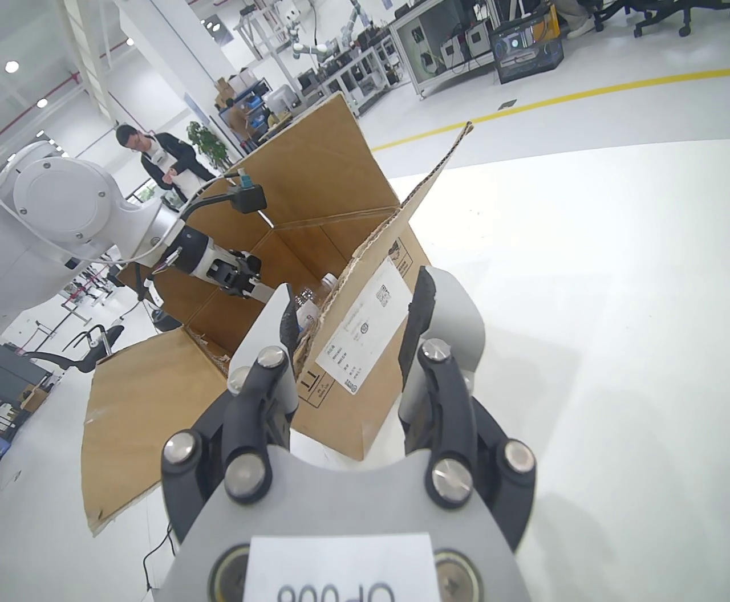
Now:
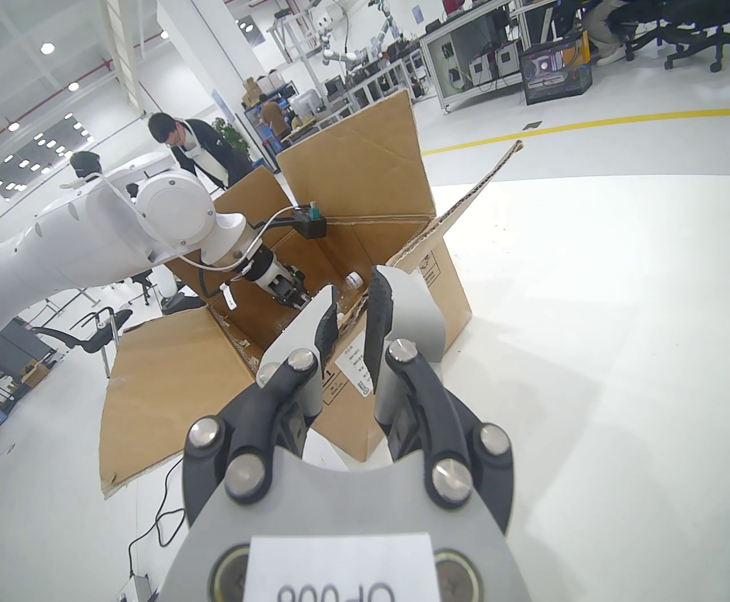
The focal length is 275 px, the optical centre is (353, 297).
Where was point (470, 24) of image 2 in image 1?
[438, 6]
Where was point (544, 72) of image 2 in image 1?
[515, 49]
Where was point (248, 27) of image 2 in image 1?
[215, 26]
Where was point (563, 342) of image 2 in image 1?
[537, 319]
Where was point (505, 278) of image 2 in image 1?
[480, 261]
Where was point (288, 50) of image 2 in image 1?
[258, 47]
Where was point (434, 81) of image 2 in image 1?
[407, 67]
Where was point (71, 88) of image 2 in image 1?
[39, 104]
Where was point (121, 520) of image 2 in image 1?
[133, 534]
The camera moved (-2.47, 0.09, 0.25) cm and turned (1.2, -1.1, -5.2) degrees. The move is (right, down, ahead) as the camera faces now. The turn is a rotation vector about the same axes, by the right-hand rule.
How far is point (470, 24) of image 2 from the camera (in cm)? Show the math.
Match in image 1: (438, 6)
Lens distortion: too large to triangulate
Depth ≈ 288.4 cm
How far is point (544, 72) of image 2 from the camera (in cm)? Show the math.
Match in image 1: (515, 49)
Lens distortion: too large to triangulate
Depth ≈ 220.6 cm
